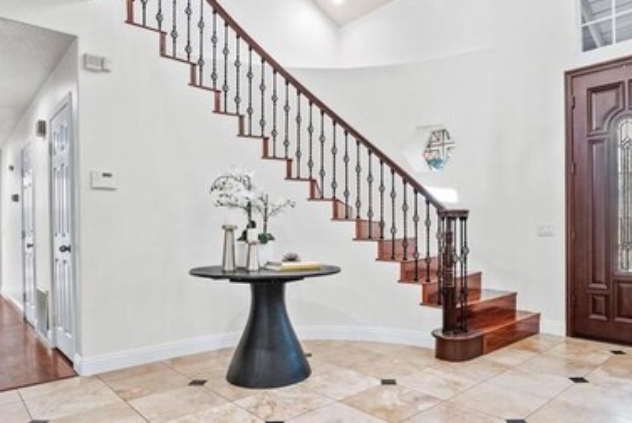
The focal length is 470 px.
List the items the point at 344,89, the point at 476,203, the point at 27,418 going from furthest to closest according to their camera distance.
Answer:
the point at 344,89 → the point at 476,203 → the point at 27,418

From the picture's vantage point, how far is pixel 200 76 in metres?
4.31

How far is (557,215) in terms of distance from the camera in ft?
14.2

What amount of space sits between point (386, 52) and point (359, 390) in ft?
14.9

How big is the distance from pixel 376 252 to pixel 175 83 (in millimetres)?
2260

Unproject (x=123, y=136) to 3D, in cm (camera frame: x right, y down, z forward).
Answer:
(-144, -56, 378)

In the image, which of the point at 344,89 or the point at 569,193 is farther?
the point at 344,89

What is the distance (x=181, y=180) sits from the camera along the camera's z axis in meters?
4.03

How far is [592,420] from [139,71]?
392cm

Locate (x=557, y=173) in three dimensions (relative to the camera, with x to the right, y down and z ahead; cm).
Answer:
(233, -36, 433)

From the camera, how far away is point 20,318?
6087mm

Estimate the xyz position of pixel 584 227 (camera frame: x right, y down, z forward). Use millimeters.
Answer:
(2488, 149, 4120)

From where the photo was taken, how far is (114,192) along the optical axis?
3.73 meters

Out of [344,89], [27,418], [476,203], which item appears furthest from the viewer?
[344,89]

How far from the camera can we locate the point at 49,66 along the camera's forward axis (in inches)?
170

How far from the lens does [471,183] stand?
196 inches

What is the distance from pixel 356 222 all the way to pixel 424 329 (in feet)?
3.87

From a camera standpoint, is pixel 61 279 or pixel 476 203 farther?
pixel 476 203

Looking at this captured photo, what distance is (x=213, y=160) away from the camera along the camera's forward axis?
4.20m

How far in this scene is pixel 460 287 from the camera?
13.0 ft

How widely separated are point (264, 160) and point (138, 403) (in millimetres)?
2332

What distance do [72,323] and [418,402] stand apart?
2727 mm

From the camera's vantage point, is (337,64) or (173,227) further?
(337,64)
